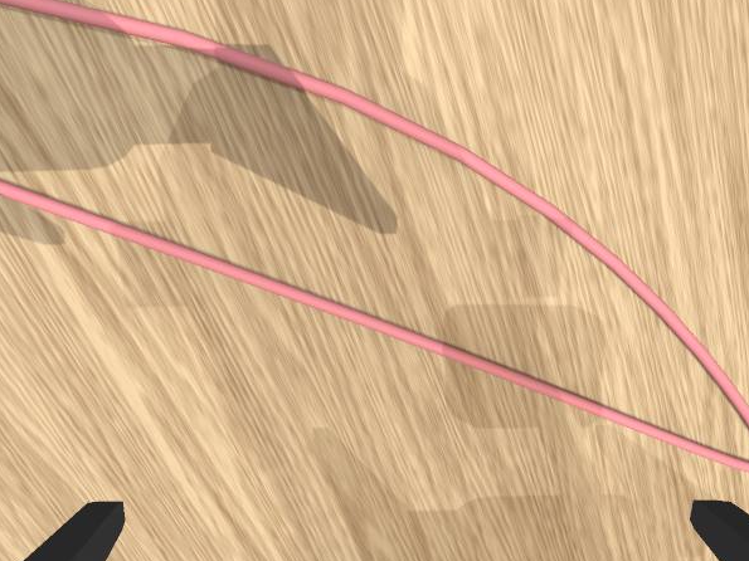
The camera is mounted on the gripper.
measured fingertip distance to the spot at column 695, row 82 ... 179 millimetres
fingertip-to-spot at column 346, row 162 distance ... 121 millimetres
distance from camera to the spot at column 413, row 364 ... 208 millimetres
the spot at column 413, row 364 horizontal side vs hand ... Right
